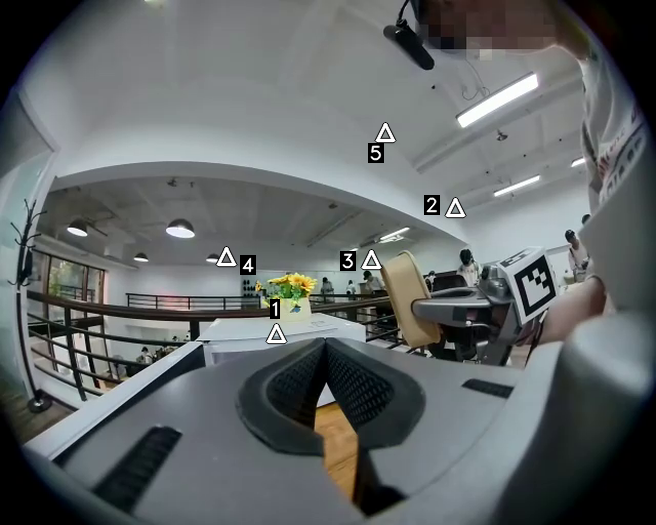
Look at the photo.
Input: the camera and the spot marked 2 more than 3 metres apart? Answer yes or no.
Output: Yes.
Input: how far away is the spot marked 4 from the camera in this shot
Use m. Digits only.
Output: 4.68
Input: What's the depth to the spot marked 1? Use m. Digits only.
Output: 0.36
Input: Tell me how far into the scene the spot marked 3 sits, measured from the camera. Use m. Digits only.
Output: 5.98
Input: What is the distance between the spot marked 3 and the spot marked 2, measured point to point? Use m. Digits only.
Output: 3.43
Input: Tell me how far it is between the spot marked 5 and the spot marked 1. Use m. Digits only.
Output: 3.11
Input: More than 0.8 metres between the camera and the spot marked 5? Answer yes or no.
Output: Yes.
